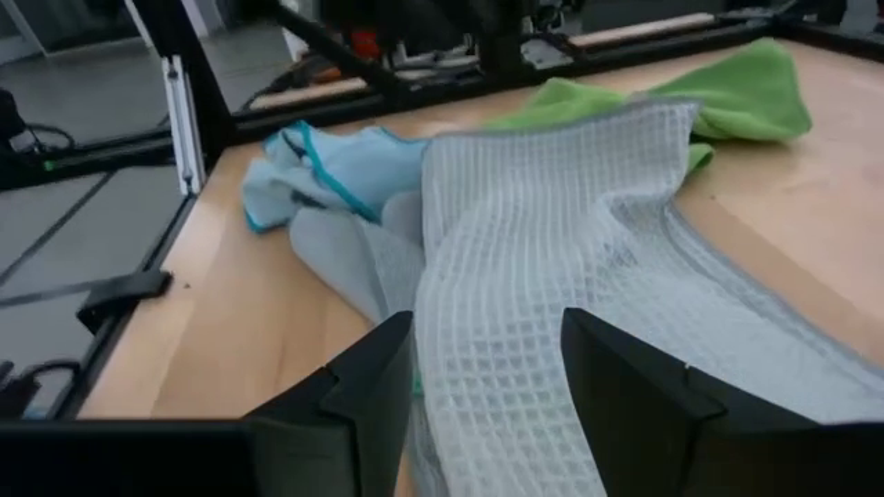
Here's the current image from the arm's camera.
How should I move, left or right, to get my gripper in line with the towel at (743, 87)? Right.
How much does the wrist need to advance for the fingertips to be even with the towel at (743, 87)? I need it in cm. 29.5 cm.
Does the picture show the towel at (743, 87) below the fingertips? No.
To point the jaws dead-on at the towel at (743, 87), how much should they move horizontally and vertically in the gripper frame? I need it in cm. 23.7 cm to the right and 5.4 cm up.
